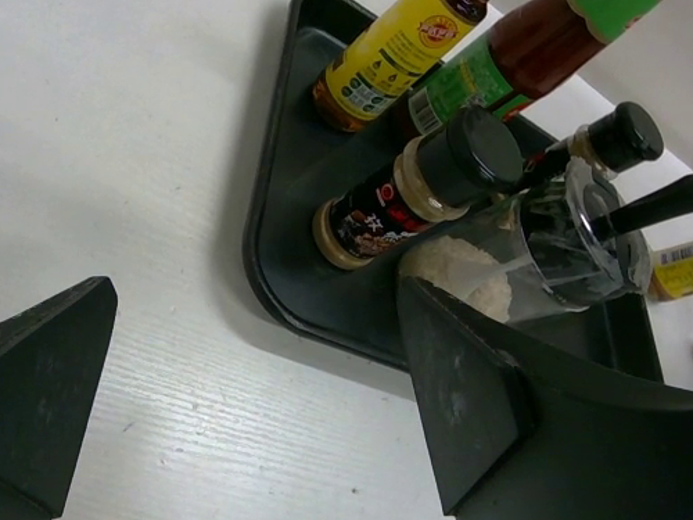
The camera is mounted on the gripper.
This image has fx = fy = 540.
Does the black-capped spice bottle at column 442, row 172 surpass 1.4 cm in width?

yes

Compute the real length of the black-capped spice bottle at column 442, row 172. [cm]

10.7 cm

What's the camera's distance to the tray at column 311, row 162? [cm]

31.6 cm

